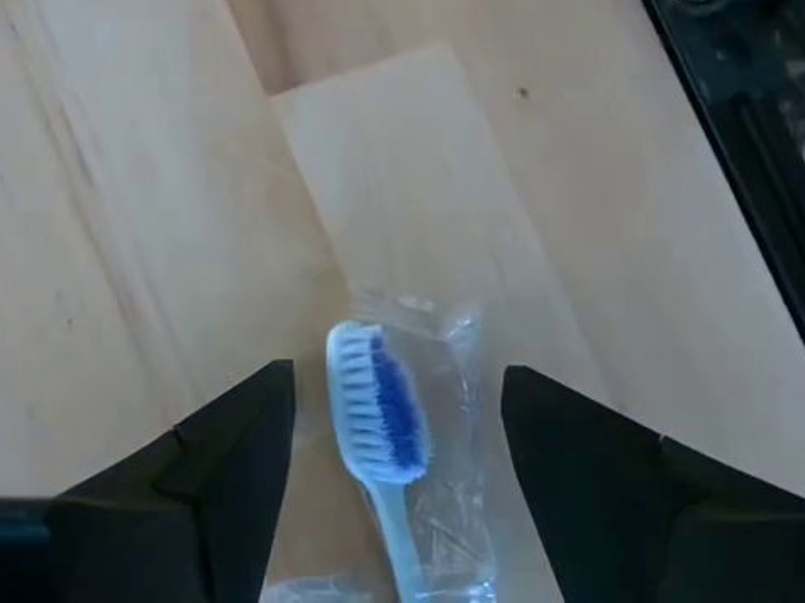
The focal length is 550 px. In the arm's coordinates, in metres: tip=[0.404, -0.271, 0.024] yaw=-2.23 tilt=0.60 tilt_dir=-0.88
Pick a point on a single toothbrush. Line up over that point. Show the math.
Single toothbrush: pixel (378, 409)
Spot straight below the gripper: (400, 399)
Error right in the image ≈ -0.005 m
Error up in the image ≈ -0.002 m
Image right, in the arm's axes = (cos(yaw), sin(yaw)) = (cos(-2.23), sin(-2.23)) = (-0.612, -0.790)
Image up, in the arm's axes = (-sin(yaw), cos(yaw)) = (0.790, -0.612)
Move = error right * image right + error up * image up = -0.005 * (-0.612, -0.790) + (-0.002) * (0.790, -0.612) = (0.001, 0.005) m
New position = tip + move = (0.404, -0.271) + (0.001, 0.005) = (0.405, -0.266) m
Length of the move = sqrt(0.001^2 + 0.005^2) = 0.005 m
Lined up before moving (within 0.02 m)? 0.005 < 0.02, so yes
